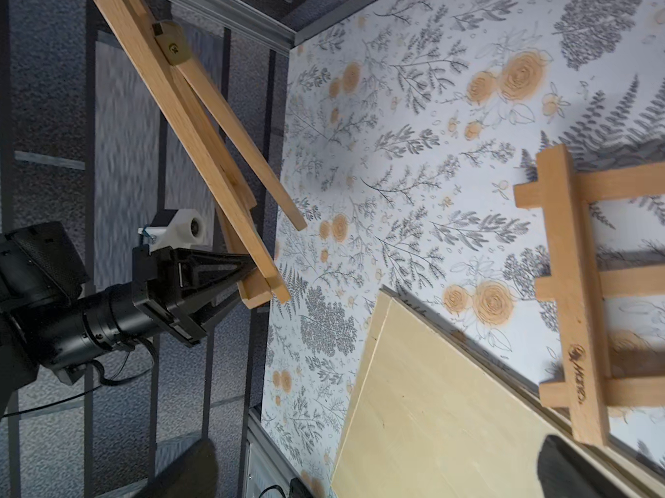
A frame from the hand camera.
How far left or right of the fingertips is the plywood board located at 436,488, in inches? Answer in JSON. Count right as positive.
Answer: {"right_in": 2.6}
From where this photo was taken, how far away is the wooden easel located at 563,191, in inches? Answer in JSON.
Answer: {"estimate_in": 9.0}
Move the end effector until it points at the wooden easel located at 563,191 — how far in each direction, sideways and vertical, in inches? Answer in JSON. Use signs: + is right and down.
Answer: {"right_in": 5.1, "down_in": -1.2}
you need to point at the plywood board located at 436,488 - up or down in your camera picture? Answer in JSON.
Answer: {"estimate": "down"}
